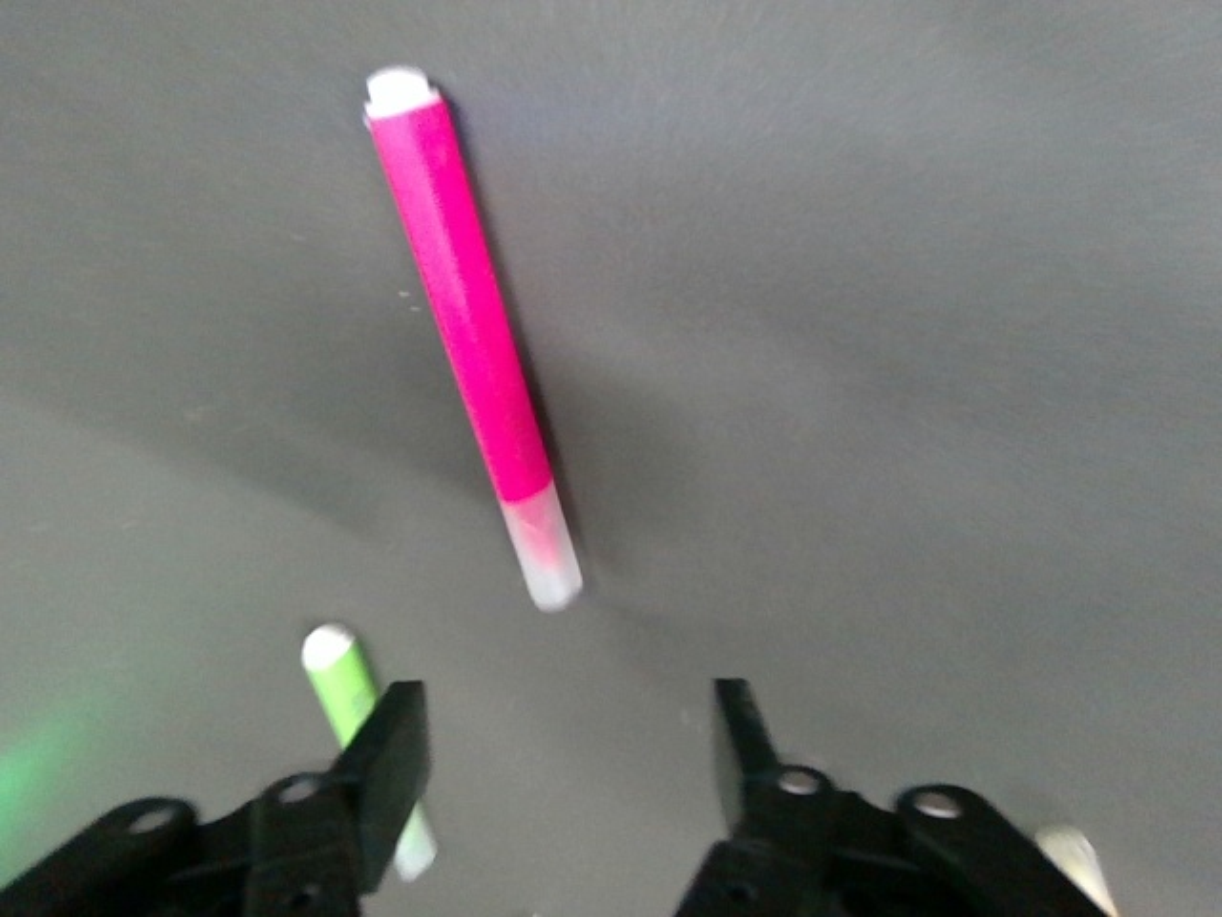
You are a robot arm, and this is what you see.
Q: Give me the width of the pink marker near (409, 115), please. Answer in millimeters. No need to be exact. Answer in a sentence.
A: The pink marker near (409, 115) measures 15 mm across.
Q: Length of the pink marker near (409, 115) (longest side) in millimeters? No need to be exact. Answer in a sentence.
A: The estimate for the length of the pink marker near (409, 115) is 137 mm.
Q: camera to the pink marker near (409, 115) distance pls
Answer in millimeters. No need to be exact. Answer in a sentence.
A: The image puts the pink marker near (409, 115) at a depth of 141 mm.
